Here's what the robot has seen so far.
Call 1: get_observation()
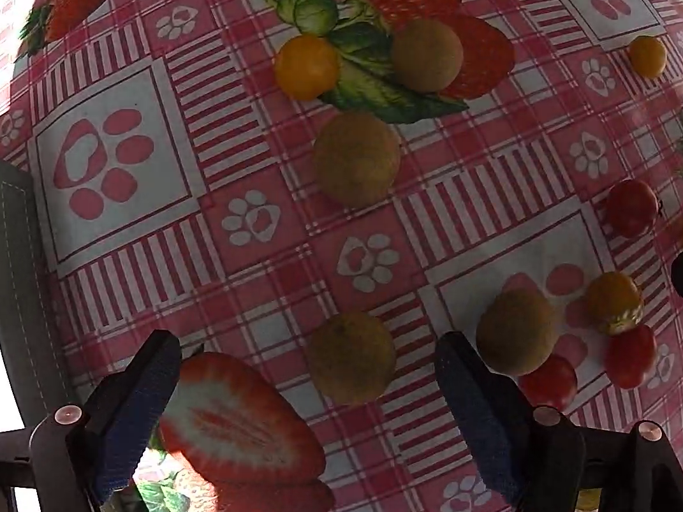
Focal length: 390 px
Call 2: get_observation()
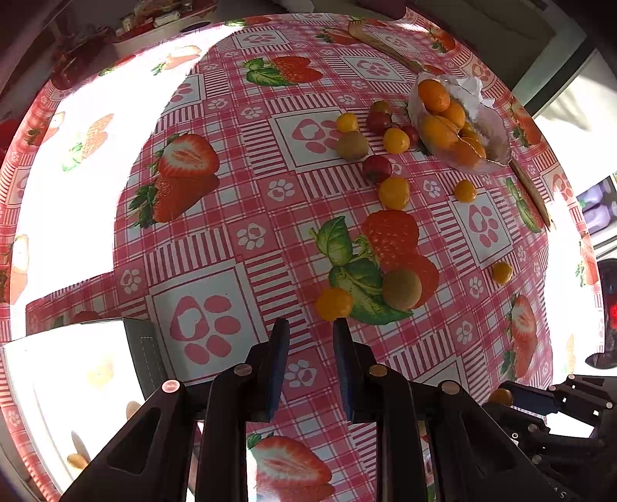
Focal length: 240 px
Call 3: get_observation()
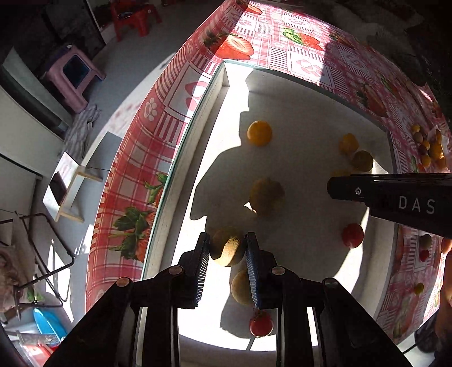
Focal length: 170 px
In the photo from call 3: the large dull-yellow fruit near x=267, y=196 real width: 2.7 cm
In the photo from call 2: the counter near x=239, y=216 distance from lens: 15.5 cm
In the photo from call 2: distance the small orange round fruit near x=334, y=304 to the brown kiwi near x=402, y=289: 4.3 cm
